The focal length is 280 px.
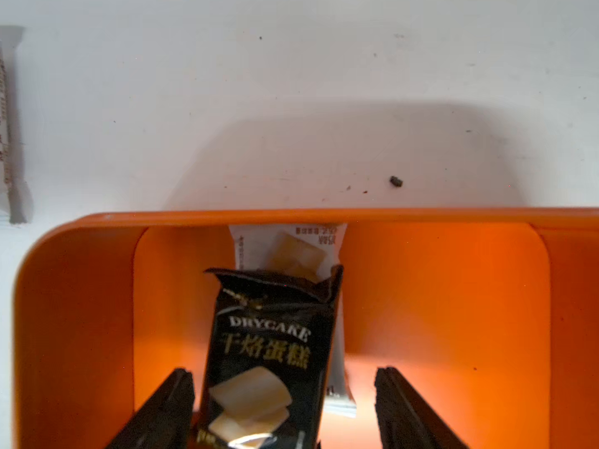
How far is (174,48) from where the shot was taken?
0.411 ft

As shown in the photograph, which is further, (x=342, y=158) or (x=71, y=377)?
(x=342, y=158)

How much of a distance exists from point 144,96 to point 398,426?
0.154m

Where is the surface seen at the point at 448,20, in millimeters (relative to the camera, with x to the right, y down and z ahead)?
(64, -83, 124)

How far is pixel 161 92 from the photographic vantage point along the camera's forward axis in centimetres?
12.6

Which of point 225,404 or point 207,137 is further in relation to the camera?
point 207,137

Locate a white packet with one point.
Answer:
[291,247]

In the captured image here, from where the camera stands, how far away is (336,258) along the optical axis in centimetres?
11.4

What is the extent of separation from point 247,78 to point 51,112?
3.75 inches

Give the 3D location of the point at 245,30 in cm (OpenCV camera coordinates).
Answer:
(-2.5, -8.2, 12.5)

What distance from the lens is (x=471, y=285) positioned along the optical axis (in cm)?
12.7

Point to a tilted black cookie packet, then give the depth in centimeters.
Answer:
[270, 356], 9.7 centimeters

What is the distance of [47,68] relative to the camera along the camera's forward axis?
12.6cm

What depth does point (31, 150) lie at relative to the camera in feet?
0.419

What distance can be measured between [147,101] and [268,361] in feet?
0.386

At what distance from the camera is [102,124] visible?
12.7 centimetres

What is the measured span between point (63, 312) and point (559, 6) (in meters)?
0.221

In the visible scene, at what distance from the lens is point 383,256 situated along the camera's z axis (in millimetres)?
126
